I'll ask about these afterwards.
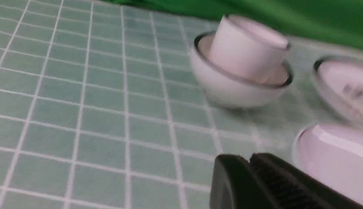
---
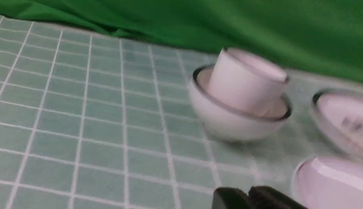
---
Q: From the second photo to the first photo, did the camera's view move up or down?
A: Down
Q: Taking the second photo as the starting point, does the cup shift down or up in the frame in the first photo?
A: Up
